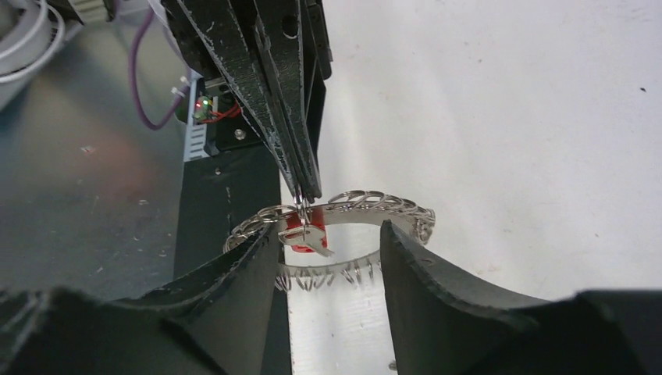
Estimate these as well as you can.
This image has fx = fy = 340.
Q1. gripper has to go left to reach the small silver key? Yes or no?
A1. Yes.

